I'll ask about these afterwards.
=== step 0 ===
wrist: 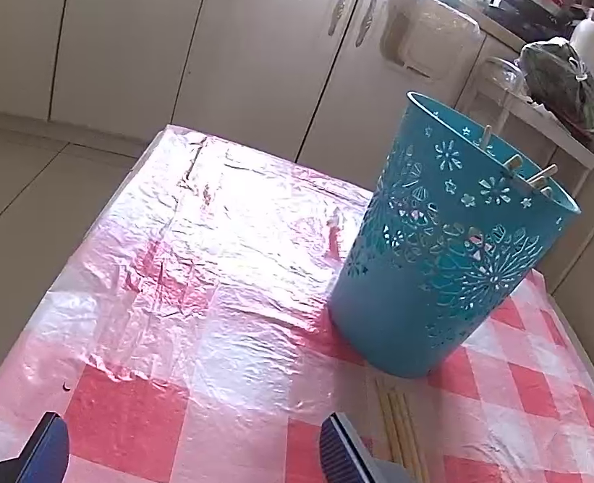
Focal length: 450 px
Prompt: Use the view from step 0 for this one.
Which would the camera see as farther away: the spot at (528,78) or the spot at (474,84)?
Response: The spot at (474,84).

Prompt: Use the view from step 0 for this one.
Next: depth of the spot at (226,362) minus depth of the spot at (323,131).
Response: -101.0 cm.

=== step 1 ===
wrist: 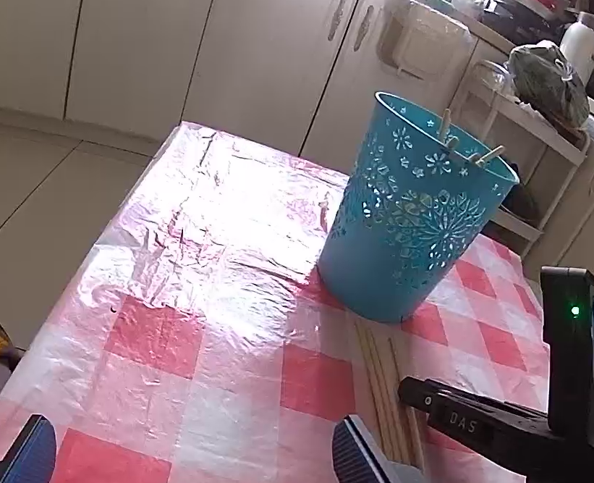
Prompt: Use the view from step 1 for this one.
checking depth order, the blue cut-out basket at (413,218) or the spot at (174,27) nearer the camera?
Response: The blue cut-out basket at (413,218).

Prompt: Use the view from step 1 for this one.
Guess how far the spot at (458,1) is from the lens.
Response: 160.3 cm.

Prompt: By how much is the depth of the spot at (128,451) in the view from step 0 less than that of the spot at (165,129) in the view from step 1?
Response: 113.7 cm.

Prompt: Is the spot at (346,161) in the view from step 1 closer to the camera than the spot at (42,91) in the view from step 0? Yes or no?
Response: No.

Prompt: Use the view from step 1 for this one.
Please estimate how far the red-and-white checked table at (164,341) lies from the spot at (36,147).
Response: 123.2 cm.

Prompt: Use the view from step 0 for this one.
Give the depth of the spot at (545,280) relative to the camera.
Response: 117.5 cm.

